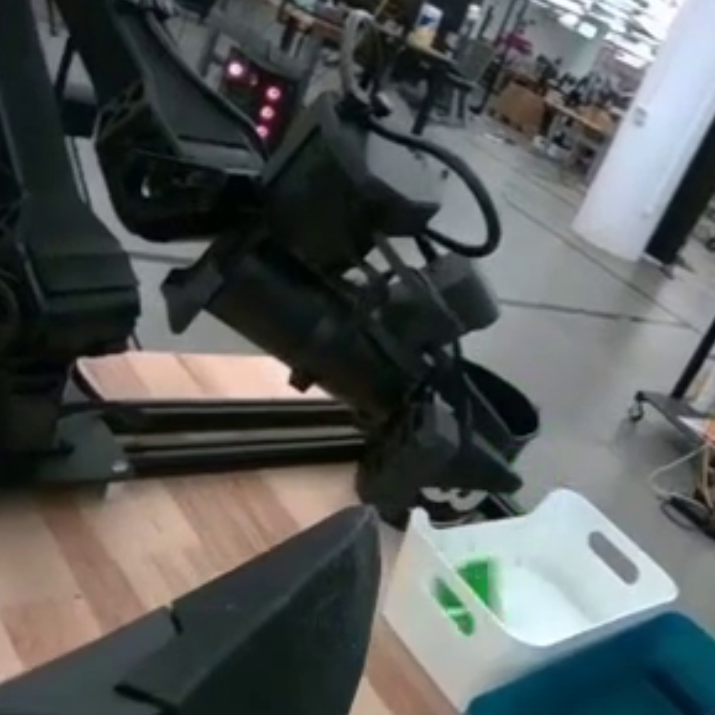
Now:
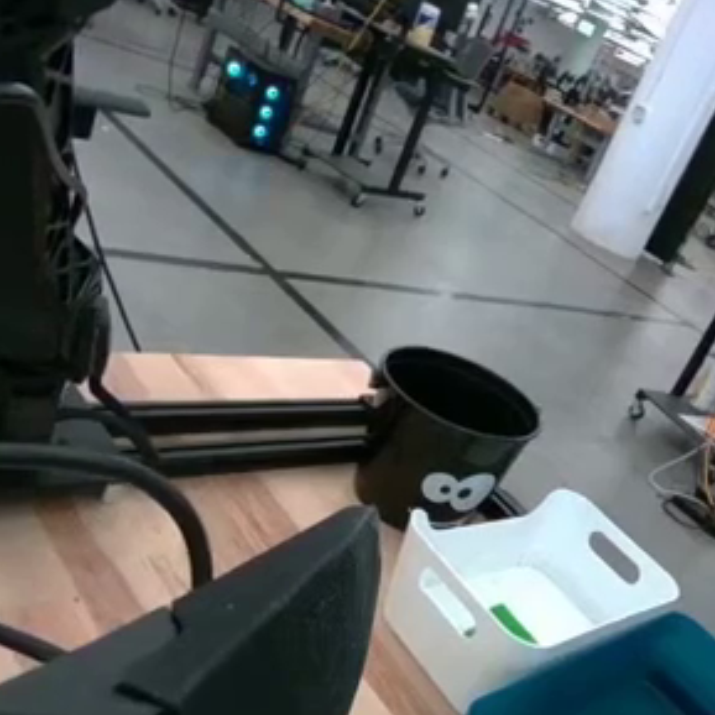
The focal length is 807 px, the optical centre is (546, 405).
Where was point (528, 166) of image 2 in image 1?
[529, 168]
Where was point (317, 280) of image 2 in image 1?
hidden
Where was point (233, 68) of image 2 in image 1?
[235, 68]
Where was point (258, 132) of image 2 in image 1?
[260, 132]
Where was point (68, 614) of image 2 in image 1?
[69, 613]
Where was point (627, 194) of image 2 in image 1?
[627, 196]
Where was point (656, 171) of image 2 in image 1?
[657, 174]
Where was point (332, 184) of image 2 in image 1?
hidden
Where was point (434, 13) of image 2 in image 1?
[435, 14]
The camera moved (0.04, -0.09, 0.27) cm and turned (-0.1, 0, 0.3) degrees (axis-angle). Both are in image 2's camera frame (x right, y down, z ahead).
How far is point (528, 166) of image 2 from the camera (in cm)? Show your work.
Same point in image 1: (529, 168)
Lens distortion: small
With the camera's turn undone = (529, 168) rotated by (0.1, 0, -0.3) degrees = (528, 167)
Parallax in y = 167 - 166 = 1 px, too small to triangulate
Estimated depth ≈ 662.6 cm
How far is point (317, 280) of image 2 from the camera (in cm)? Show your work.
Same point in image 1: hidden, so can't triangulate
Estimated depth ≈ 358.2 cm
